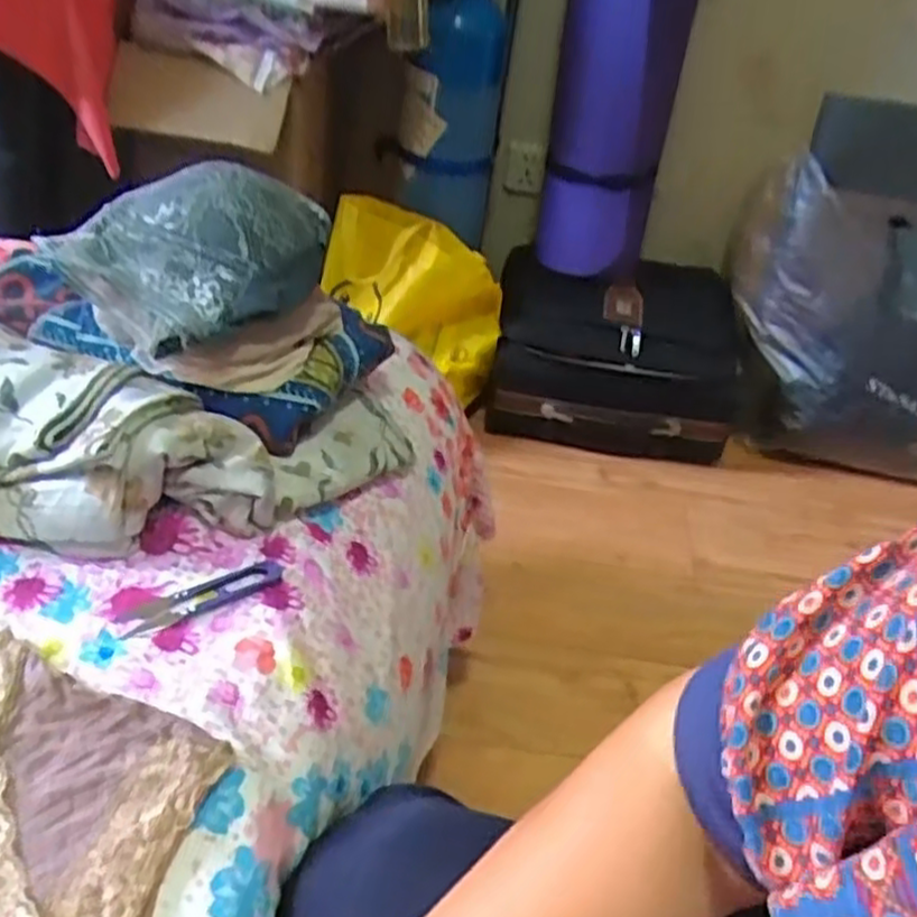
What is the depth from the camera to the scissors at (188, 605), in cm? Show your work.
Edges: (121, 635), (282, 575)
Real span across the line of sight ≈ 10.8 cm
Span in pixels = sqrt((282 - 121)^2 + (635 - 575)^2) = 172 px
Focal length ≈ 810 px
Depth = focal length * real span / span in pixels = 810 * 10.8 / 172 = 50.9 cm
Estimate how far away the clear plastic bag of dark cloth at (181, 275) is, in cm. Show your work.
Edges: (61, 234), (226, 390)
Real span across the line of sight ≈ 16.1 cm
Span in pixels = sqrt((226 - 61)^2 + (390 - 234)^2) = 227 px
Depth = focal length * real span / span in pixels = 810 * 16.1 / 227 = 57.4 cm
